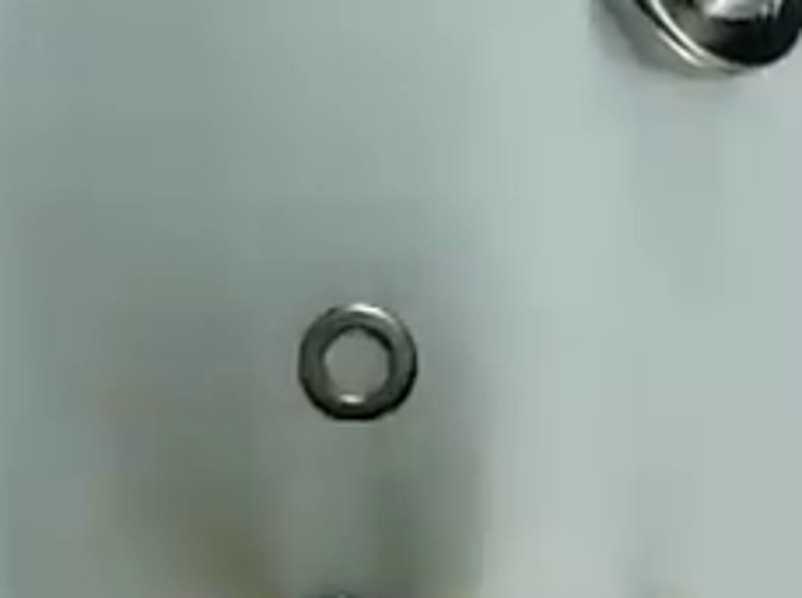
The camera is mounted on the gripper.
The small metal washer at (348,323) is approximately 0.019 m in width.
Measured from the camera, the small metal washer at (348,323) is 0.122 m away.
